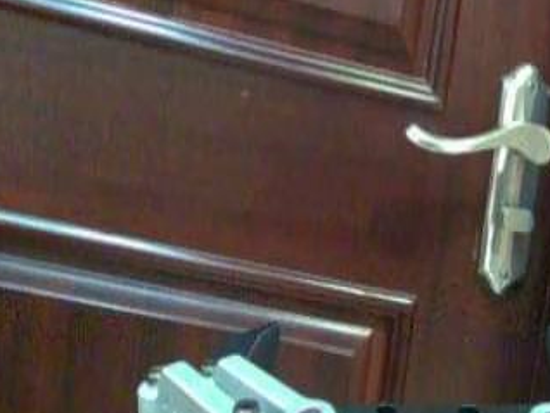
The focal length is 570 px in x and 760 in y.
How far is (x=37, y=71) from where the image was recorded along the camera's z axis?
1.547 ft

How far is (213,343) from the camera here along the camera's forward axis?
0.48 m

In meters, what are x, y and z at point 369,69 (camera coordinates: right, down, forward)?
(0.078, -0.084, 0.447)

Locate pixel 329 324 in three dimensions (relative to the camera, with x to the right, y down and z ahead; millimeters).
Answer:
(48, 74, 476)

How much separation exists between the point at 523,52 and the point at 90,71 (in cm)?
34.8

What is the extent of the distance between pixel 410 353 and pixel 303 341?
0.299 feet

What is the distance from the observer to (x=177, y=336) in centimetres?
48.7

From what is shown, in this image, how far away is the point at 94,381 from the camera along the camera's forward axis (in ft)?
1.63

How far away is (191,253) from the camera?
47.9 centimetres

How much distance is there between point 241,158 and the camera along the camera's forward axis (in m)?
0.47

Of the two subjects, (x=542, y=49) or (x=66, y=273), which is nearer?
(x=542, y=49)

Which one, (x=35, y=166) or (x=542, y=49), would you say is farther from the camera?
(x=35, y=166)

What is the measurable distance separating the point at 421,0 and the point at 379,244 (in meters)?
0.15

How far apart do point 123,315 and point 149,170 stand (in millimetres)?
91

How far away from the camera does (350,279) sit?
469 mm

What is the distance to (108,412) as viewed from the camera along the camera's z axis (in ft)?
1.64

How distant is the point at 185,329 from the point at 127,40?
0.18m

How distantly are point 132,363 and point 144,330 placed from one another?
2.3cm

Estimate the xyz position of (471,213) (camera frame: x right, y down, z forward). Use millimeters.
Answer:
(165, 5, 451)

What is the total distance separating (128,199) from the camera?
1.567 feet
